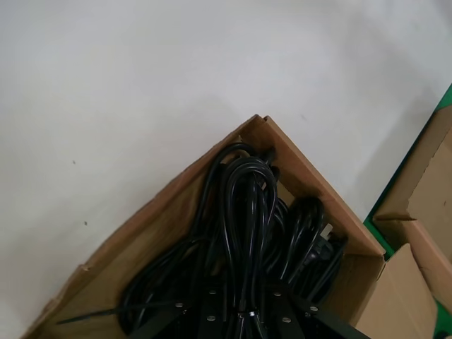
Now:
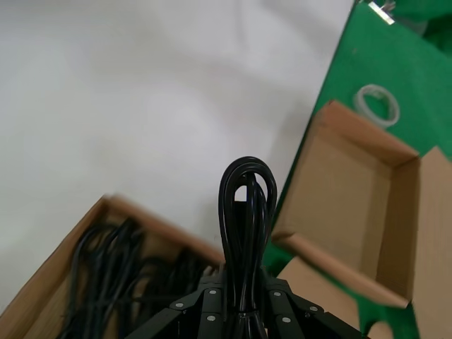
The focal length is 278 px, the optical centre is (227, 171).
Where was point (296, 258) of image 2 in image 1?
[409, 245]
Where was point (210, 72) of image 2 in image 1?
[353, 29]
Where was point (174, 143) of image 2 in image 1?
[308, 89]
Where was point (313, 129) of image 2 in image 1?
[442, 123]
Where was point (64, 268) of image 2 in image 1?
[195, 175]
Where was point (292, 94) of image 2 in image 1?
[423, 80]
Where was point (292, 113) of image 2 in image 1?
[418, 100]
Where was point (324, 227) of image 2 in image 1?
[423, 225]
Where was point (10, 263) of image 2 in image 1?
[142, 153]
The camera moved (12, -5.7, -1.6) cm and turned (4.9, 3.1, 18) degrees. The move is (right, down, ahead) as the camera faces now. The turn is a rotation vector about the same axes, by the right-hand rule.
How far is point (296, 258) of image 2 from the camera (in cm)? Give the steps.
Same point in image 1: (409, 245)
Lens distortion: small
Corrected for the turn = (409, 245) rotated by (-4.9, -3.1, -18) degrees = (408, 210)
Disparity in x = 408 − 296 = 112 px
Pixels from centre = 408 − 227 = 181 px
Depth = (focal length × move right − pixels from centre × move ahead) / disparity = (278 × 12 − 181 × (-1.6)) / 112 = (3336 − (-289.6)) / 112 = 3625.6 / 112 = 32.4 cm
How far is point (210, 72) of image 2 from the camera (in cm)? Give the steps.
Same point in image 1: (353, 29)
Lens distortion: small
Corrected for the turn = (353, 29) rotated by (-4.9, -3.1, -18) degrees = (288, 32)
Disparity in x = 288 − 210 = 78 px
Pixels from centre = 288 − 227 = 61 px
Depth = (focal length × move right − pixels from centre × move ahead) / disparity = (278 × 12 − 61 × (-1.6)) / 78 = (3336 − (-97.6)) / 78 = 3433.6 / 78 = 44.0 cm
